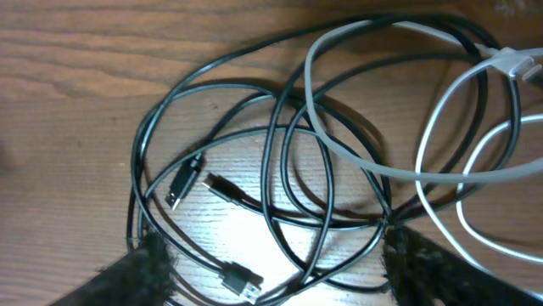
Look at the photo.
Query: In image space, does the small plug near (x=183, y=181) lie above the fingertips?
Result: yes
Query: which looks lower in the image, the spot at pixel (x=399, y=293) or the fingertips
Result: the spot at pixel (x=399, y=293)
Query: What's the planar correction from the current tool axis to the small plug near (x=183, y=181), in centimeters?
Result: 6.3 left, 3.2 down
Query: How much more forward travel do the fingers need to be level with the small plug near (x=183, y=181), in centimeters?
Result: 10.2
